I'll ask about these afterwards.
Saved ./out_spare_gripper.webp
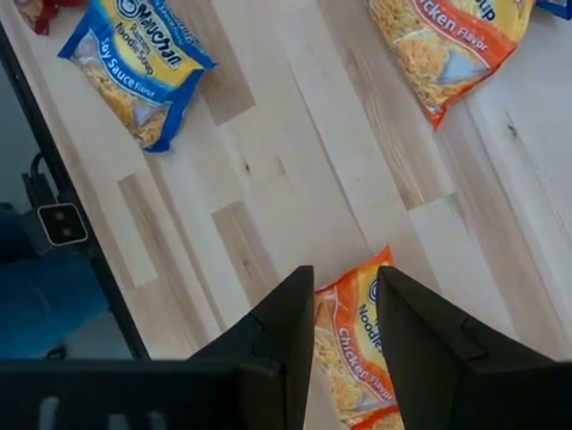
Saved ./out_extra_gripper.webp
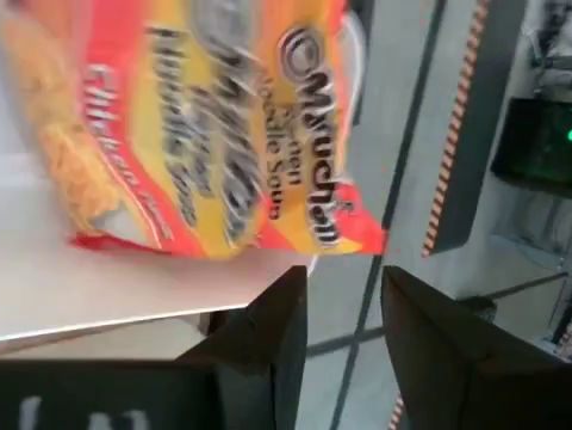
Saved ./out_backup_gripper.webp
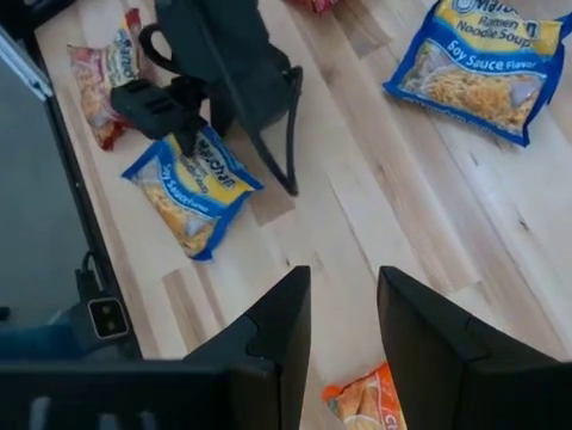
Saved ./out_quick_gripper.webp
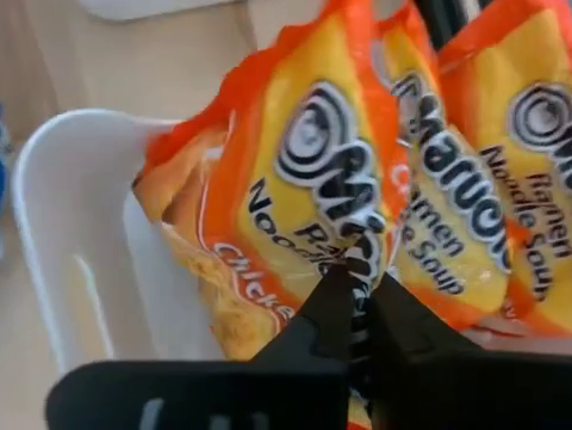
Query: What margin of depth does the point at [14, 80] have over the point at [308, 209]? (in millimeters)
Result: Looks like 92 mm.
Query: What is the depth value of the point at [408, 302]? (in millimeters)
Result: The depth is 79 mm.
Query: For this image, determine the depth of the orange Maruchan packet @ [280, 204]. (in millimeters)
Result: 100 mm or so.
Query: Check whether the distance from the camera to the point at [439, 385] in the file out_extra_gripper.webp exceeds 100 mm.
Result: no
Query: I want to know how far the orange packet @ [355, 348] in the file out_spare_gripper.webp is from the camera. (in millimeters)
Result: Maybe 311 mm.
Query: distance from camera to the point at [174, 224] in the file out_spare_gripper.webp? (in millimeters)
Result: 408 mm or so.
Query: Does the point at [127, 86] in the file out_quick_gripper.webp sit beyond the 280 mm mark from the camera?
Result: no
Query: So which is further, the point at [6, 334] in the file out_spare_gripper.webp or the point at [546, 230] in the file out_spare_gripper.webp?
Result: The more distant is the point at [6, 334] in the file out_spare_gripper.webp.
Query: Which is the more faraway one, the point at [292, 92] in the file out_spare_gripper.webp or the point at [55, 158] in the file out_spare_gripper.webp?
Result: I'd go with the point at [55, 158] in the file out_spare_gripper.webp.
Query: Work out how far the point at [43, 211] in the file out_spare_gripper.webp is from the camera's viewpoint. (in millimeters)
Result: Depth: 395 mm.
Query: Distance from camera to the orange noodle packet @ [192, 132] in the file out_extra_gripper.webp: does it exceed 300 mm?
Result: no
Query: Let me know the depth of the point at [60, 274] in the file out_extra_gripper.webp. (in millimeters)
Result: The depth is 160 mm.
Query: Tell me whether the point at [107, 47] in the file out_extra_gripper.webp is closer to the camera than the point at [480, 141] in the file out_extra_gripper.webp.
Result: yes
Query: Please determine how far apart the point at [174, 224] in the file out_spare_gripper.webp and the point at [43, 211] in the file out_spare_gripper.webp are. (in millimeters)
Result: Roughly 125 mm.
